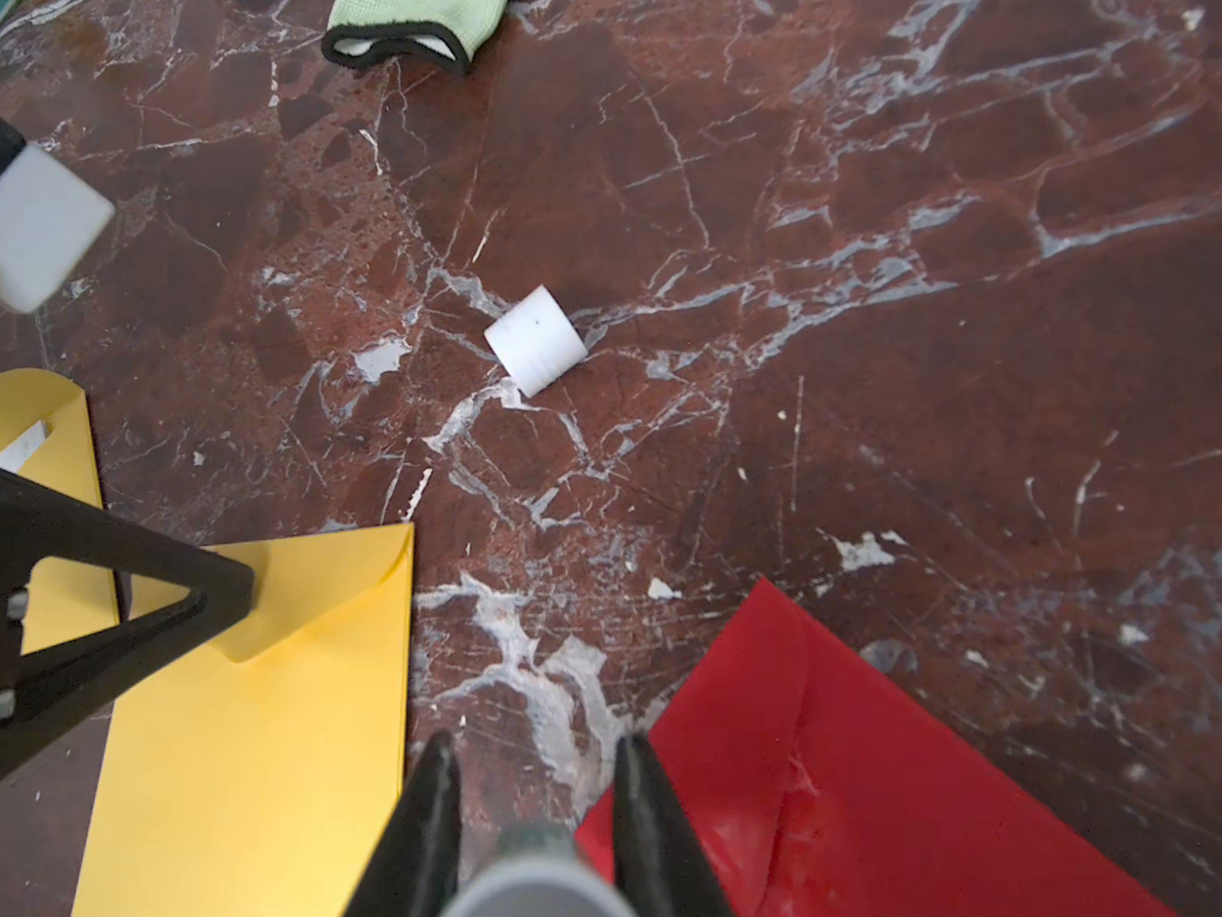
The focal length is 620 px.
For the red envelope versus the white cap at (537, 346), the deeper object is the white cap.
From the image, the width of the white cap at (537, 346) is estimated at 0.022m.
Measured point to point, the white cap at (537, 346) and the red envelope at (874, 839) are 0.132m apart.
